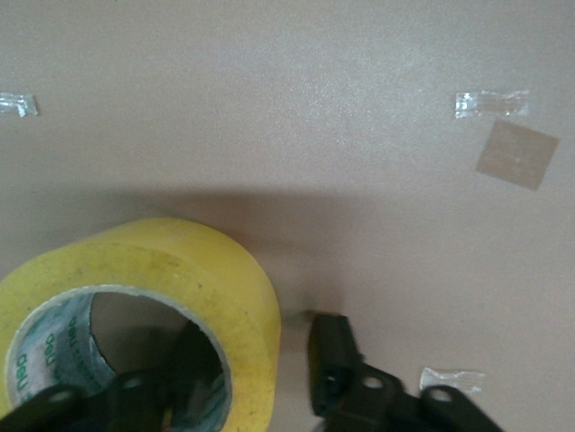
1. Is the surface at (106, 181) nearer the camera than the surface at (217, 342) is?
no
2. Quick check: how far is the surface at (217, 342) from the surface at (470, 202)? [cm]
12
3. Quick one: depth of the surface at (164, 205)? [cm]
16
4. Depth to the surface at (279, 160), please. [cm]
16
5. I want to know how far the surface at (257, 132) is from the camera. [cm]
16
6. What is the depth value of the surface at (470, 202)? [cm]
16
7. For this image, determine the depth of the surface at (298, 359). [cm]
17
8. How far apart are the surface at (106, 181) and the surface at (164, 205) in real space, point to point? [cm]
3
